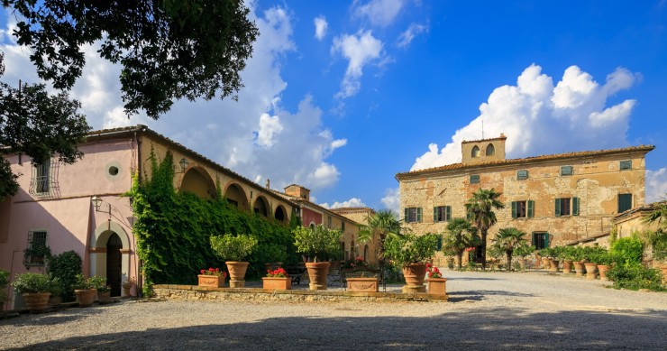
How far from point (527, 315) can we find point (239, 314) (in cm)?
642

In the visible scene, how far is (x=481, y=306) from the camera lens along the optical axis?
10766 mm

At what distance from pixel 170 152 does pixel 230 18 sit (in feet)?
33.7

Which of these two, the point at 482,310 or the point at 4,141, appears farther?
the point at 482,310

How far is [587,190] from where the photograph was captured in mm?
32625

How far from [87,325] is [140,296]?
4.93m

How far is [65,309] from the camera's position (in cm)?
1155

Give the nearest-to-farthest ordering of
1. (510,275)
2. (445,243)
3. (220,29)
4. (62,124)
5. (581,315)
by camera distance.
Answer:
(220,29) < (62,124) < (581,315) < (510,275) < (445,243)

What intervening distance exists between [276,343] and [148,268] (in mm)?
8865

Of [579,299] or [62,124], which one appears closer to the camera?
[62,124]

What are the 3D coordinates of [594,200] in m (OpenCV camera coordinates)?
(19.75, 1.91, 32.25)

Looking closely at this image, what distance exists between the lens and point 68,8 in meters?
6.25

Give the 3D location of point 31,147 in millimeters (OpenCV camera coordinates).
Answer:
(-5164, -479, 7297)

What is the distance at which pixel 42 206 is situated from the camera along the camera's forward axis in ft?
51.4

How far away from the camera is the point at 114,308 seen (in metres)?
11.5

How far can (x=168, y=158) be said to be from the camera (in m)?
15.2

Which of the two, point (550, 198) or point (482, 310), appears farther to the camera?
point (550, 198)

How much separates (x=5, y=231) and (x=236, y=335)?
1464cm

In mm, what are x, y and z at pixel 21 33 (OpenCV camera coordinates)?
(-4642, -2103, 6332)

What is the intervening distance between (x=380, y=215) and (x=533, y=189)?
18.8 metres

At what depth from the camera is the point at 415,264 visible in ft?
37.8

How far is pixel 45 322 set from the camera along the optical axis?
953 centimetres

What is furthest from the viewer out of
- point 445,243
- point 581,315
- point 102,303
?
point 445,243
